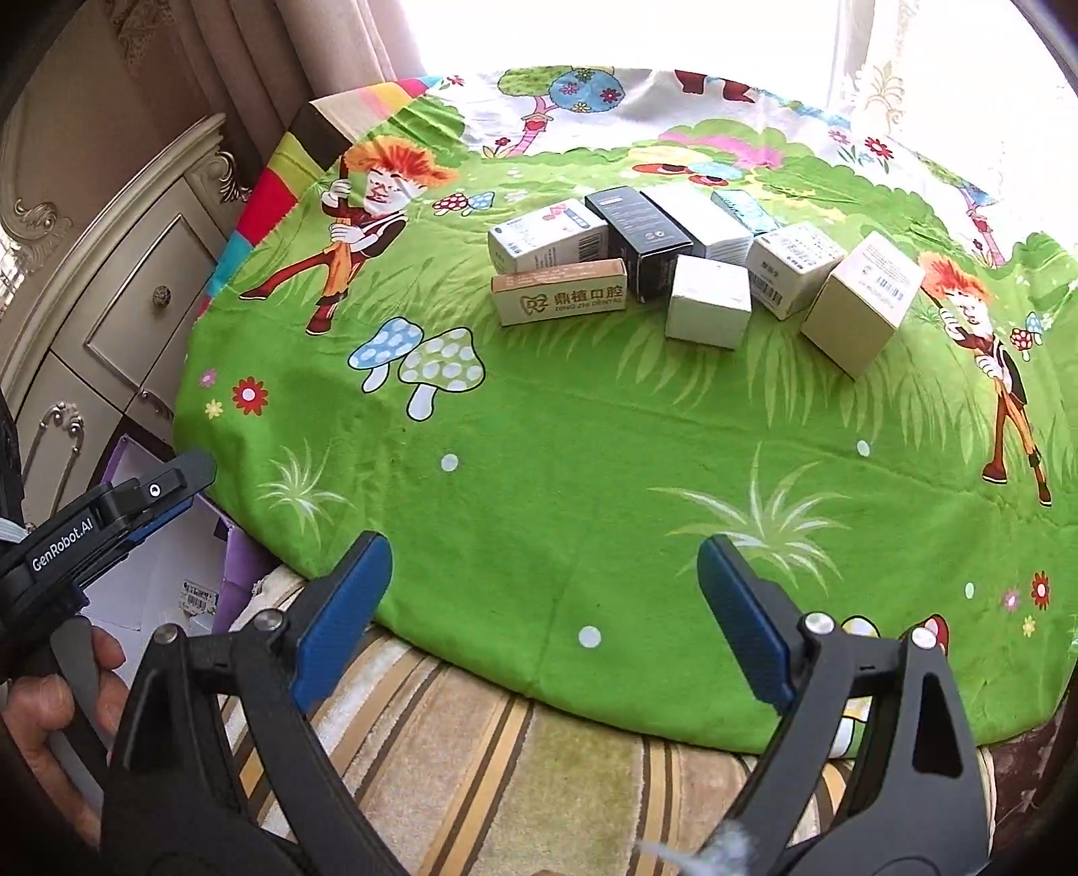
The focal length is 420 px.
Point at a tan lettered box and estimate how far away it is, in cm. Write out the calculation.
Position in the image: (558, 294)
Opposite edges: (492, 301), (626, 283)
Span in the image = √((626 - 492)² + (301 - 283)²) = 135 px
Physical span ≈ 7.9 cm
Depth = focal length × physical span / span in the image = 420 × 7.9 / 135 = 24.6 cm
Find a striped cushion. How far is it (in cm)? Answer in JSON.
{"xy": [539, 761], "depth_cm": 12.1}
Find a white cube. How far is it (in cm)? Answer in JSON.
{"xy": [708, 300], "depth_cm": 20.1}
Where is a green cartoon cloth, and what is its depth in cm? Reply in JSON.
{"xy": [539, 472], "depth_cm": 20.4}
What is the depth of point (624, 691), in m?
0.146
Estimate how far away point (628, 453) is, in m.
0.203
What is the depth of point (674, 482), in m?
0.191
